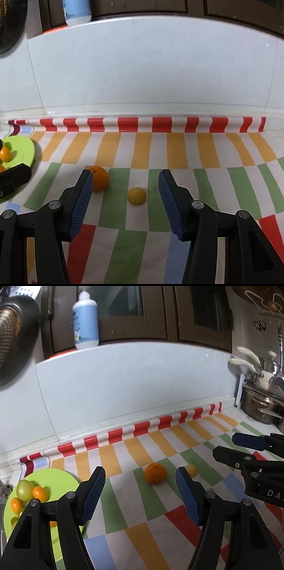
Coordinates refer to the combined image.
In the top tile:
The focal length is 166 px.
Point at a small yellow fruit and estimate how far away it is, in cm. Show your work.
Pixel: (136, 195)
Endpoints: (126, 196), (146, 196)
Apparent span = 146 − 126 = 20 px
Real span ≈ 2.8 cm
Distance = focal length × real span / apparent span = 166 × 2.8 / 20 = 23.2 cm
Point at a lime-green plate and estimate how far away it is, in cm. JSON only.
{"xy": [24, 148], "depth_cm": 33.5}
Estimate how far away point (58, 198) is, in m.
0.240
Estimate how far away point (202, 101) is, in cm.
33.9
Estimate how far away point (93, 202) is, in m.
0.232
